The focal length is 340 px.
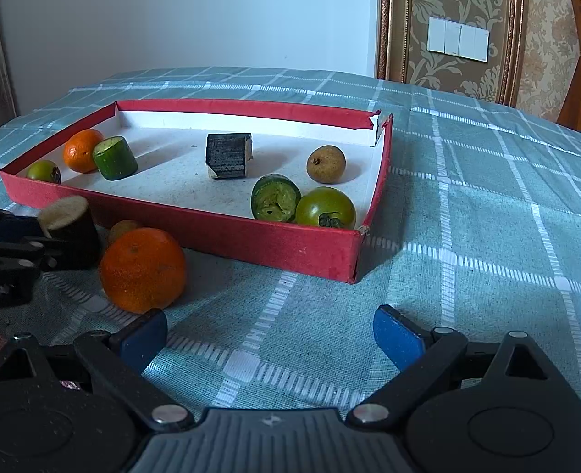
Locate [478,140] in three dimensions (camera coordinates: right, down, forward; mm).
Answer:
(231, -115, 363)

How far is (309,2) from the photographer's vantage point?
2.425 ft

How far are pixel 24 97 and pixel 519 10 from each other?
159.5 centimetres

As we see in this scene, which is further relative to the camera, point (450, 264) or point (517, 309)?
point (450, 264)

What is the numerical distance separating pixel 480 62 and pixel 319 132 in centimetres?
70.7

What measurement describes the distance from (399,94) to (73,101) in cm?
59.6

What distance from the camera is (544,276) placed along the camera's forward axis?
0.18 m

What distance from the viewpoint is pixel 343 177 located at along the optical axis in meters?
0.27

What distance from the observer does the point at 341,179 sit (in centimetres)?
26.5

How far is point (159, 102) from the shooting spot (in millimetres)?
354

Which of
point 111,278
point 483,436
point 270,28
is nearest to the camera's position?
point 483,436

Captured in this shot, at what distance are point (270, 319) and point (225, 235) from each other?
51 millimetres

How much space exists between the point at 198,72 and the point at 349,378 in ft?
2.21

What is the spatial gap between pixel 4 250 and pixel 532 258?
12.10 inches

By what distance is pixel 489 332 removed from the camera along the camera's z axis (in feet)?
0.50

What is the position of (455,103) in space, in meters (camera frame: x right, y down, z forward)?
(0.271, -0.213, 0.483)

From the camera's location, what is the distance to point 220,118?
1.121 feet

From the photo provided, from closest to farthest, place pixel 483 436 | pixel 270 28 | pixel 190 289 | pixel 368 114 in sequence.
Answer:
pixel 483 436, pixel 190 289, pixel 368 114, pixel 270 28

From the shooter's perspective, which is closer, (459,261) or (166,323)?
(166,323)

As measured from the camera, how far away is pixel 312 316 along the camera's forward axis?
0.17 m

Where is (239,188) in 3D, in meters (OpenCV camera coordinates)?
(-0.038, -0.037, 0.257)

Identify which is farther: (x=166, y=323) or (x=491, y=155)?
(x=491, y=155)

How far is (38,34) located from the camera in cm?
75.5
